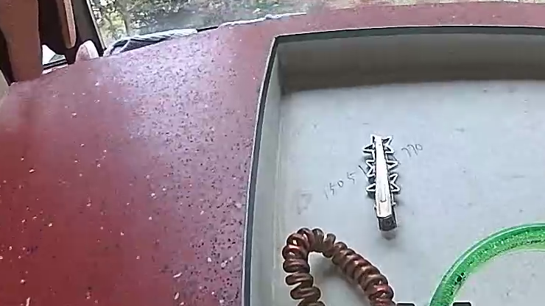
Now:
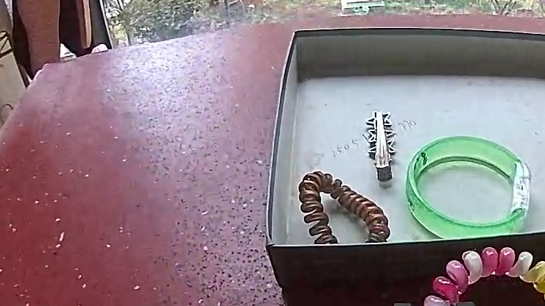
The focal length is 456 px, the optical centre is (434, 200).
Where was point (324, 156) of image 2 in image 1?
[314, 197]
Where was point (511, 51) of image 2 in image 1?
[530, 50]
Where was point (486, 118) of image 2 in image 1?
[505, 136]
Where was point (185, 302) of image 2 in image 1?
out of view
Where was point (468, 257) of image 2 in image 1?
out of view
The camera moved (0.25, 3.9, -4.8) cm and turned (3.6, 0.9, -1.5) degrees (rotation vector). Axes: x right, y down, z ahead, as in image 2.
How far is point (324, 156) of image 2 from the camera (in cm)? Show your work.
In image 1: (314, 197)
Lens distortion: small
Corrected for the turn = (314, 197) rotated by (-3.6, -0.9, 1.5) degrees = (306, 222)
Parallax in y = 222 − 156 = 66 px
Pixels from centre = 222 − 200 = 22 px
Depth = (focal length × move down − pixels from centre × move ahead) / parallax = (456 × 3.9 − 22 × (-4.8)) / 66 = (1778.4 − (-105.6)) / 66 = 1884 / 66 = 28.5 cm
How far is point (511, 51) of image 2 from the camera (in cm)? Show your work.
In image 1: (530, 50)
Lens distortion: too large to triangulate
Depth by eye ≈ 37.1 cm
